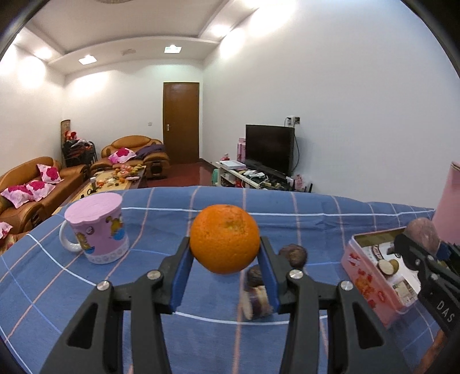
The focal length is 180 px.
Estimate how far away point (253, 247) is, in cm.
9.9
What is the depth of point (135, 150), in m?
3.209
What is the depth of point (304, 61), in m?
1.150
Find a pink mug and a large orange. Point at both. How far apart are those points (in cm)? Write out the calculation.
Pink mug: pixel (95, 218), depth ≈ 17.8 cm
Large orange: pixel (224, 234), depth ≈ 9.7 cm
Gap across the image ≈ 16.4 cm
Depth gap = 17.8 − 9.7 = 8.1 cm
Straight-line distance = √(gap across the image² + depth gap²) = √(16.4² + 8.1²) = 18.3 cm
